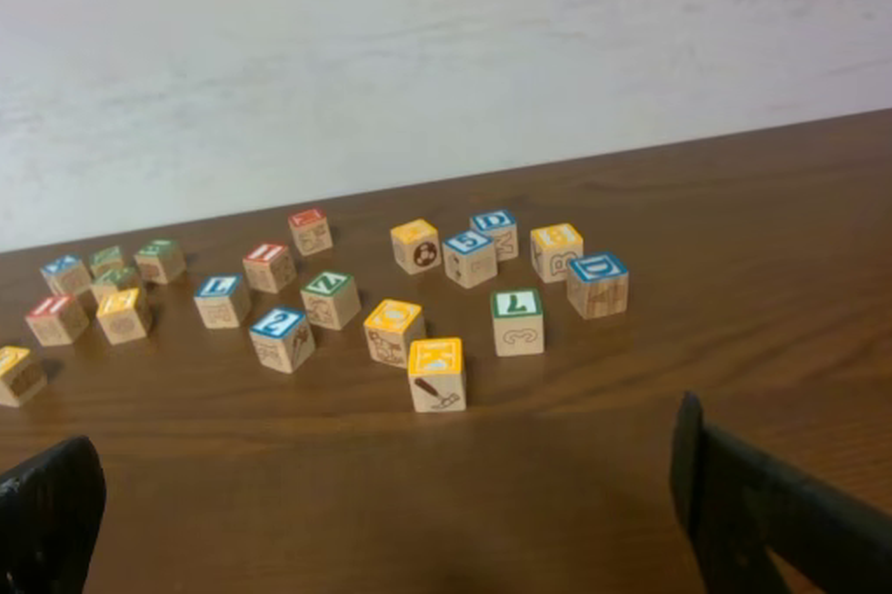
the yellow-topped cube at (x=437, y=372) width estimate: 3.0 cm
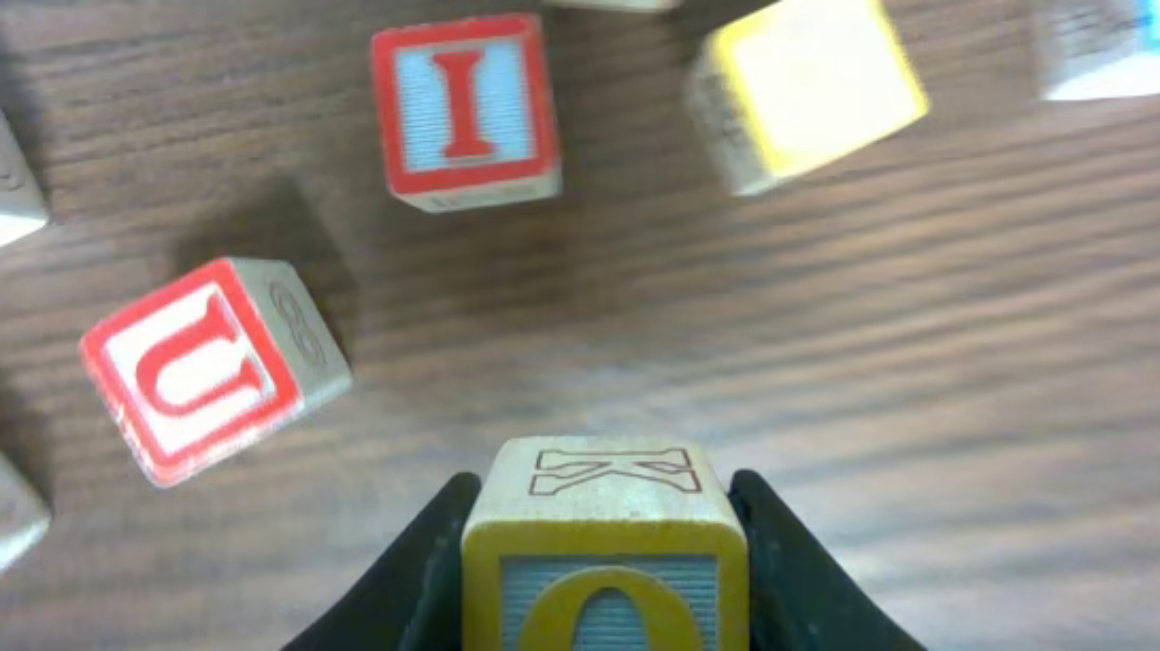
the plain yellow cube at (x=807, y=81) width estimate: 3.0 cm
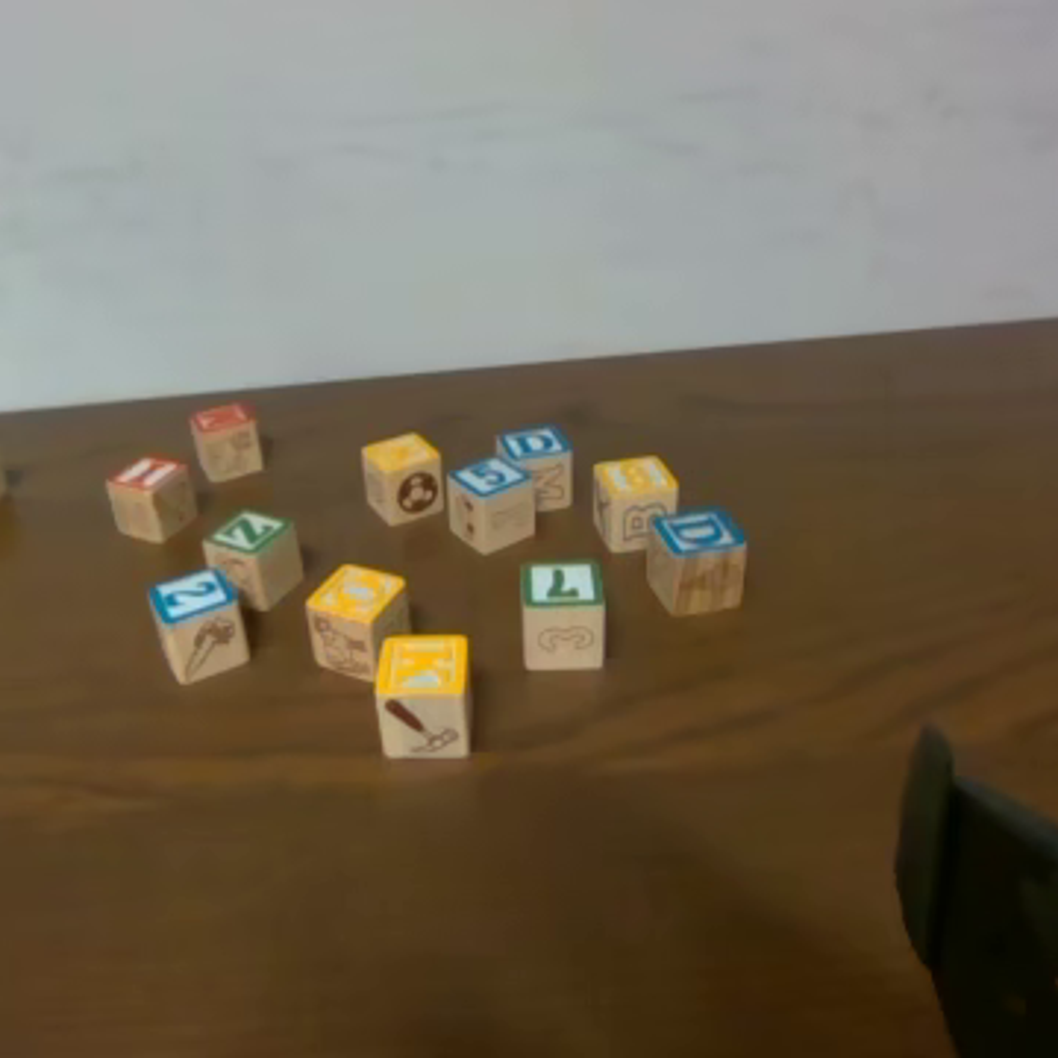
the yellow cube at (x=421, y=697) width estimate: 3.1 cm
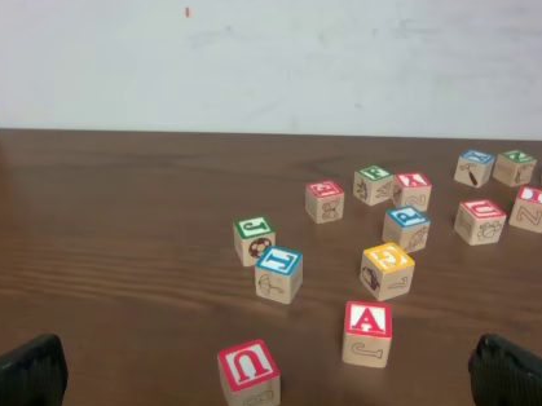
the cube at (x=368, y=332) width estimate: 3.0 cm
